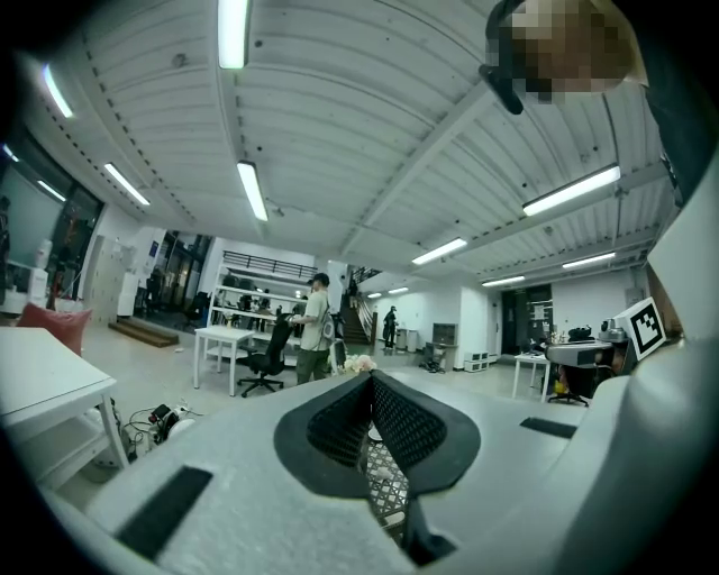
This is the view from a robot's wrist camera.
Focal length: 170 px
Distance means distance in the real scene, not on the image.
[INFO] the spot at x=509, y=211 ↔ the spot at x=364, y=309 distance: 495 centimetres
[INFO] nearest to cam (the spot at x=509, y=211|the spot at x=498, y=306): The spot at x=509, y=211
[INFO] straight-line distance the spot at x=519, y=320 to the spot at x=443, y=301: 328 centimetres
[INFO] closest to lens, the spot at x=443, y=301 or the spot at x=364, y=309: The spot at x=443, y=301
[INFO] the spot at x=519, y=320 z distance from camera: 483 centimetres
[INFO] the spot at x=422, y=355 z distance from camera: 472 centimetres
